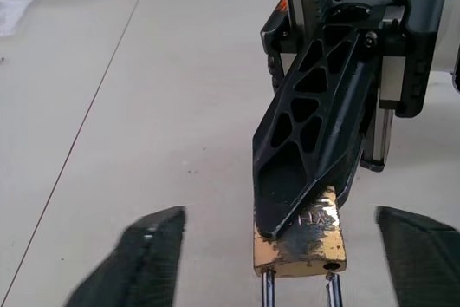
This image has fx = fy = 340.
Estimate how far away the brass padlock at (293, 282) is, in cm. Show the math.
Actual size: about 2.2 cm
Endpoints: (261, 287), (339, 276)
Size in the image = sqrt((339 - 261)^2 + (287 - 276)^2) = 79 px
Depth = focal length * actual size / size in the image = 340 * 2.2 / 79 = 9.5 cm
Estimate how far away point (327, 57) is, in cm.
11.4
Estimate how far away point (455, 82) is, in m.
0.140
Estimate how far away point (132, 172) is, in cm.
27.5
